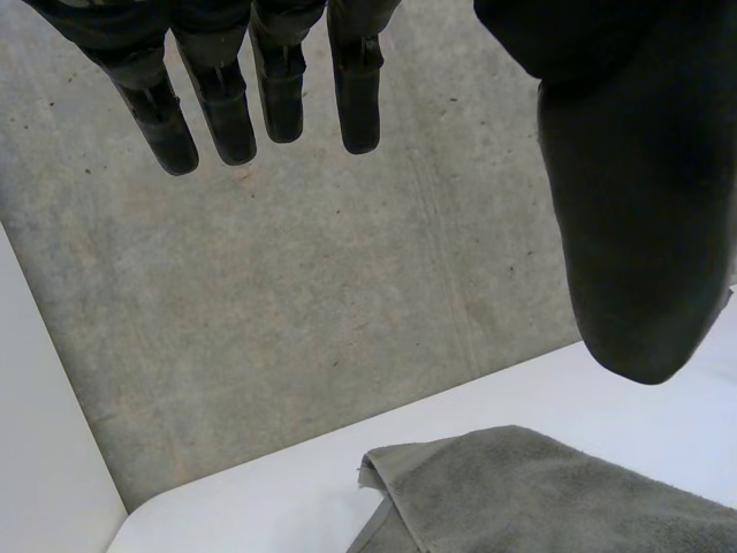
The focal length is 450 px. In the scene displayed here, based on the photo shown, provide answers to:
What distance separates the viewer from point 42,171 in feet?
1.968

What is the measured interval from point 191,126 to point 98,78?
0.428ft

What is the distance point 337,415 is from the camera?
0.703m

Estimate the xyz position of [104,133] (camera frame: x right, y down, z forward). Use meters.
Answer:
(-0.358, -0.199, 0.605)

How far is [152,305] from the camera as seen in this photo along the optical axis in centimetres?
64.2

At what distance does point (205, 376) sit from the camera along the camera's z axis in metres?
0.665

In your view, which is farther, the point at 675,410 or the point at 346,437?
the point at 346,437

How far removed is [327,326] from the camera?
2.241 feet

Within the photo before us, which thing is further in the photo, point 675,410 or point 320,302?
point 320,302

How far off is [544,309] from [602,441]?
0.262m

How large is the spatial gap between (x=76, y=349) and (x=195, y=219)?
0.818 ft

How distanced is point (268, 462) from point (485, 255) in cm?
45.5

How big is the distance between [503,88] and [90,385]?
748mm

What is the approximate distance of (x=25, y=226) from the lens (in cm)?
60.5

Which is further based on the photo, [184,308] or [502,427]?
[184,308]

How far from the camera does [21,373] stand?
544 millimetres

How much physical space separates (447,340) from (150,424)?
18.28 inches

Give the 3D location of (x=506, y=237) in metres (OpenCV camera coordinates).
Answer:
(0.214, -0.067, 0.709)

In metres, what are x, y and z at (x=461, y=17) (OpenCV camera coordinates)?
(0.134, -0.385, 0.657)

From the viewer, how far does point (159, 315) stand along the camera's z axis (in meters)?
0.645

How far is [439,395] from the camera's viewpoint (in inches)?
28.03
